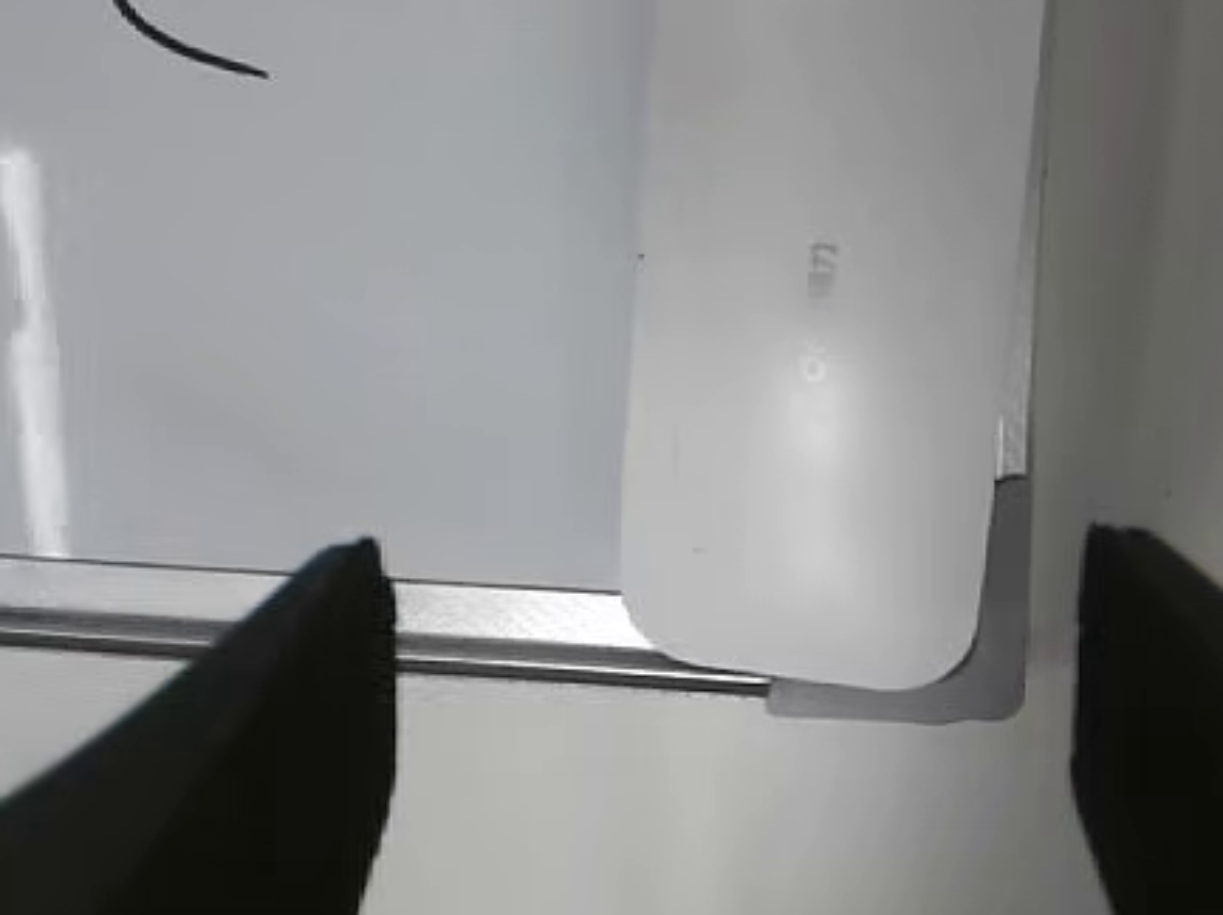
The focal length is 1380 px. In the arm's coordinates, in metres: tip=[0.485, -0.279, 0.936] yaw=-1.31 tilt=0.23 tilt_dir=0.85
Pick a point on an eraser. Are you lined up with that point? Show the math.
Eraser: pixel (826, 278)
Where the gripper would land: (803, 327)
Error right in the picture: about 0.004 m
Error up in the picture: about 0.008 m
Picture right, in the arm's axes = (cos(yaw), sin(yaw)) = (cos(-1.31), sin(-1.31)) = (0.258, -0.966)
Picture up, in the arm's axes = (-sin(yaw), cos(yaw)) = (0.966, 0.258)
Move = error right * picture right + error up * picture up = 0.004 * (0.258, -0.966) + 0.008 * (0.966, 0.258) = (0.009, -0.002) m
Goal = tip + move = (0.485, -0.279) + (0.009, -0.002) = (0.494, -0.281) m
Distance to move = sqrt(0.009^2 + (-0.002)^2) = 0.009 m
Lined up (within 0.02 m)? 0.009 < 0.02, so yes
